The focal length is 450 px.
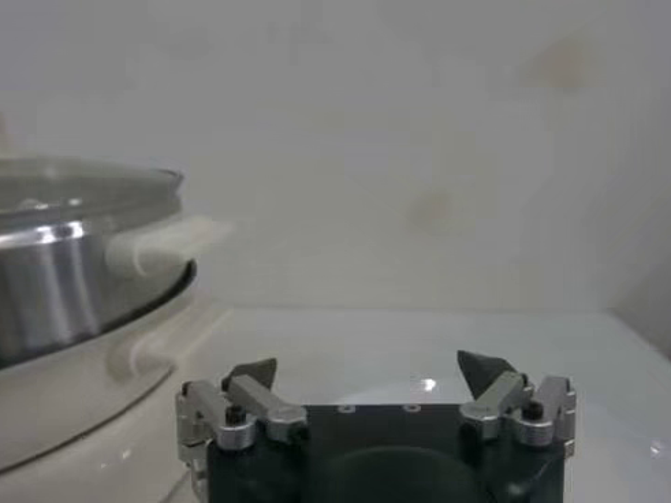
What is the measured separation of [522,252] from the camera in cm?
59.9

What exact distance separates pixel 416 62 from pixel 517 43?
0.121m

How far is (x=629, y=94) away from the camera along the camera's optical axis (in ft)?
1.759

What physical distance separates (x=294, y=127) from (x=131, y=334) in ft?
1.287

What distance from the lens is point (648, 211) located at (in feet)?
1.867

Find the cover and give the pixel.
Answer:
(37, 185)

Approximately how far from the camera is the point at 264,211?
62.1 centimetres

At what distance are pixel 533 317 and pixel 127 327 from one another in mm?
515

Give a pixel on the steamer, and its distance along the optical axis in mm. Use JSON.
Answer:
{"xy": [4, 295], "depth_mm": 213}

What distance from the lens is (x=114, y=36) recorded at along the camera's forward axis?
58.2 centimetres

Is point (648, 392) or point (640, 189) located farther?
point (640, 189)

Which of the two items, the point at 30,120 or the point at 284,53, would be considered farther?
the point at 30,120

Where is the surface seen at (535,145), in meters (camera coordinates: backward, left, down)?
(-0.563, -0.252, -0.134)

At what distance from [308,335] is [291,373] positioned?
0.088m

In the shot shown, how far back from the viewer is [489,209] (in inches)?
23.20

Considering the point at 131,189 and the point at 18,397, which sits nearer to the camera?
the point at 18,397

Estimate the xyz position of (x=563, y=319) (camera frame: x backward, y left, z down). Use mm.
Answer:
(-589, -305, 90)

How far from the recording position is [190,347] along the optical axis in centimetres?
27.0

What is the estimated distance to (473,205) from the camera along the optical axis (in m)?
0.590
